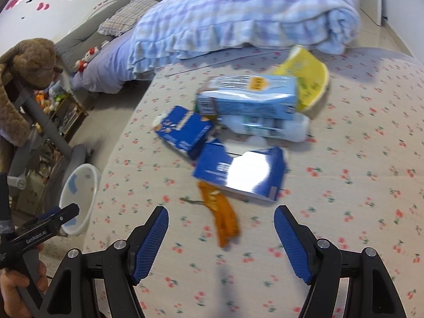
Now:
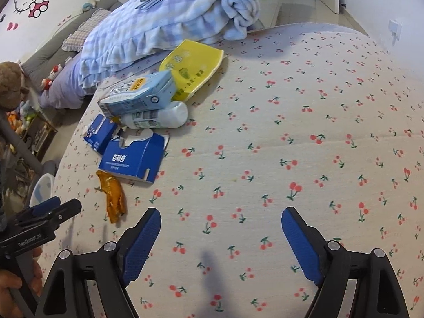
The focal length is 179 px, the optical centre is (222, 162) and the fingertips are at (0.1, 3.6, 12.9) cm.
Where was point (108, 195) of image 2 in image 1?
[214, 212]
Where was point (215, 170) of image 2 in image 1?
[344, 194]
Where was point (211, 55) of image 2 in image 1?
[319, 67]
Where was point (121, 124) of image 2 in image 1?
[219, 124]
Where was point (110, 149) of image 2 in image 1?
[210, 154]
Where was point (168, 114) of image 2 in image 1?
[298, 127]
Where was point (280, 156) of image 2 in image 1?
[391, 186]
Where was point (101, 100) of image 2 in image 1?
[202, 92]
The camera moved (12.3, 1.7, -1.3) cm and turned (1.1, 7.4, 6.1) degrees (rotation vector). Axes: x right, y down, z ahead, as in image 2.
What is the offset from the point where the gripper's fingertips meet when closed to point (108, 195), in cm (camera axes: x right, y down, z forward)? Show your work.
In image 1: (214, 212)
Lens distortion: too large to triangulate
Estimated depth ≈ 19.4 cm
Right of the camera ≈ -14.7 cm
Down from the camera ≈ 4.2 cm
From the fingertips = (right, down, depth) - fingertips = (-14.7, 4.2, 19.4) - (0.1, 3.6, 12.9) = (-14.8, 0.6, 6.5) cm
Would closing now pinch that exact spot? no
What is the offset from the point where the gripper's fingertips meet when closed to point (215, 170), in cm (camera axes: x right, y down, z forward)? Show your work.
In image 1: (344, 194)
Lens distortion: too large to triangulate
Estimated depth ≈ 19.1 cm
Right of the camera = (x - centre x) * depth / focal length = (215 - 222) * 19.1 / 179 = -0.7 cm
Down from the camera = (y - centre y) * depth / focal length = (170 - 162) * 19.1 / 179 = 0.9 cm
From the fingertips = (right, down, depth) - fingertips = (-0.7, 0.9, 19.1) - (0.1, 3.6, 12.9) = (-0.8, -2.7, 6.2) cm
Would closing now pinch that exact spot? no
